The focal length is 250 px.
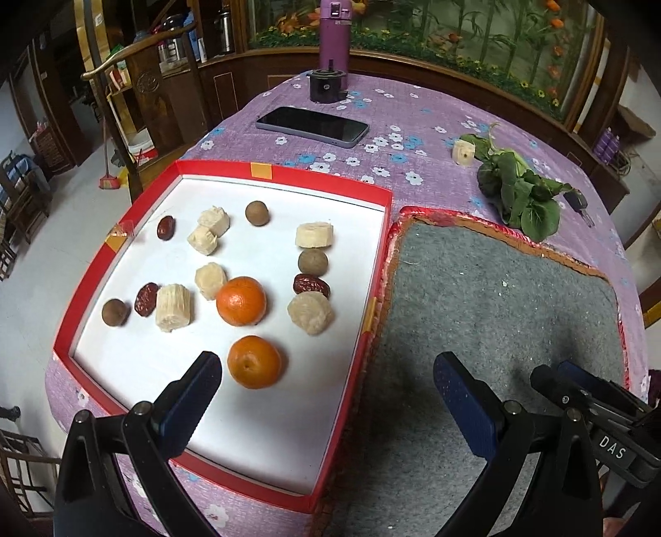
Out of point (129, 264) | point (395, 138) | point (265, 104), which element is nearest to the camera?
point (129, 264)

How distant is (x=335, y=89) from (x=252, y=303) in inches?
16.59

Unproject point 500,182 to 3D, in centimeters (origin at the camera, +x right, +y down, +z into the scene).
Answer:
(21.2, -11.9, 24.2)

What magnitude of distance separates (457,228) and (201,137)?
102.9 cm

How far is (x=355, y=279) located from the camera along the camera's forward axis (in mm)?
201

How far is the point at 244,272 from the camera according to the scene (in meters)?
0.200

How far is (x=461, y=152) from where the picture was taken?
0.289 meters

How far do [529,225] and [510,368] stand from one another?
0.177 meters

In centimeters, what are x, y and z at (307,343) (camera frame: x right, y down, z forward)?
(-1.4, 4.5, 17.4)

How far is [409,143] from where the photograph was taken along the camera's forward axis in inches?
12.69

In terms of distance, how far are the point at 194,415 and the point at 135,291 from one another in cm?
17.4

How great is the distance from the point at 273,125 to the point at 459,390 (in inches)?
15.07

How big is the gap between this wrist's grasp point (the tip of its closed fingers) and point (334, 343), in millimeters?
46

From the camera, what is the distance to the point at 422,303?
189 millimetres

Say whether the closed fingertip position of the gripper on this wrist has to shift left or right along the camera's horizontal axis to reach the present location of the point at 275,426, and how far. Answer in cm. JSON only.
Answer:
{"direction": "left", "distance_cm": 3.4}

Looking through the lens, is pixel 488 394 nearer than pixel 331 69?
Yes

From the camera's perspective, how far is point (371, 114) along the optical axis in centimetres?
36.9

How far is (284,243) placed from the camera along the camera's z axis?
217 mm

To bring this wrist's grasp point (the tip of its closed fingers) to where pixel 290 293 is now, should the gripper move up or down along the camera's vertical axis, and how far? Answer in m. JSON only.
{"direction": "up", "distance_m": 0.024}

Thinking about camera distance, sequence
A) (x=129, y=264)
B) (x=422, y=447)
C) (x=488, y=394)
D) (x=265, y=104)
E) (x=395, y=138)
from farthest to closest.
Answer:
(x=265, y=104), (x=395, y=138), (x=129, y=264), (x=422, y=447), (x=488, y=394)

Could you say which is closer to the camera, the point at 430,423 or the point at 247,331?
the point at 430,423

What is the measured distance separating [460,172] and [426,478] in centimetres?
34.5

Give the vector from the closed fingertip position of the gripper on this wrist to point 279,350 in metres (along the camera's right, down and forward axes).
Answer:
(-0.033, 0.015, 0.040)

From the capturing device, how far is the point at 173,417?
6.2 centimetres

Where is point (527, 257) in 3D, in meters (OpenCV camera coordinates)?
(0.219, -0.024, 0.216)

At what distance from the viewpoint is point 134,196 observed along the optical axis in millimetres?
637

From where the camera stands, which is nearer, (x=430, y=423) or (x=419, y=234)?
(x=430, y=423)
